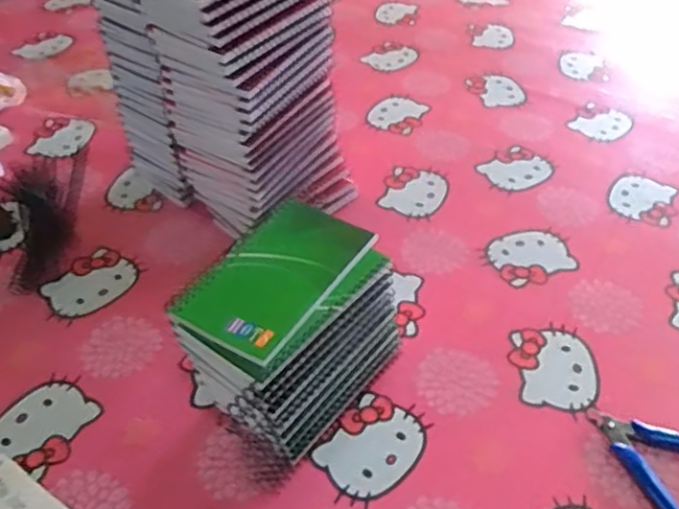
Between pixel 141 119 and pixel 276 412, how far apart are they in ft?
1.295

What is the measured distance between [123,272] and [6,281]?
10.1 cm

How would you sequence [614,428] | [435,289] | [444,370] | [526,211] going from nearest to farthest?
[614,428] → [444,370] → [435,289] → [526,211]

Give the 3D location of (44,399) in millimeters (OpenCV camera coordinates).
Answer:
(-232, 115, 579)

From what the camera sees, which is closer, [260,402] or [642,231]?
[260,402]

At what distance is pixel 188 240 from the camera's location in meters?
0.694

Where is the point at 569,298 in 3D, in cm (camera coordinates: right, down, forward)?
(21.6, 4.1, 59.7)

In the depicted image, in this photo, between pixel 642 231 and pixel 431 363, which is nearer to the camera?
pixel 431 363

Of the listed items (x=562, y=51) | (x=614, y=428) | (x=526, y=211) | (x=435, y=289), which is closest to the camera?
(x=614, y=428)

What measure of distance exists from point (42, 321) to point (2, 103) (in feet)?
1.323

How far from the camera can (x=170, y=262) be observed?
2.217 feet

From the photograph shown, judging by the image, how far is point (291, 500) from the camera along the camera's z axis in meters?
0.492

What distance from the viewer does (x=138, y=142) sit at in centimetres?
74.6

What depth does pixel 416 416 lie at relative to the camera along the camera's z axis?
532mm

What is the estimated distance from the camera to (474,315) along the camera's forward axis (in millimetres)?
597

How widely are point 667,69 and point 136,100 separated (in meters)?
0.702

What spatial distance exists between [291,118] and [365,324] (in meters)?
0.229

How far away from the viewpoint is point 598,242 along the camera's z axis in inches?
25.33

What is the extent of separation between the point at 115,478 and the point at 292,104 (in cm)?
34.0

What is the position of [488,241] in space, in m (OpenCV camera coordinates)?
(0.155, -0.014, 0.663)

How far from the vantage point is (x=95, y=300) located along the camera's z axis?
2.139 ft

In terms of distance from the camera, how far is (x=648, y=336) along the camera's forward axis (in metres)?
0.558

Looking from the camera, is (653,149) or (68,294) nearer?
(68,294)
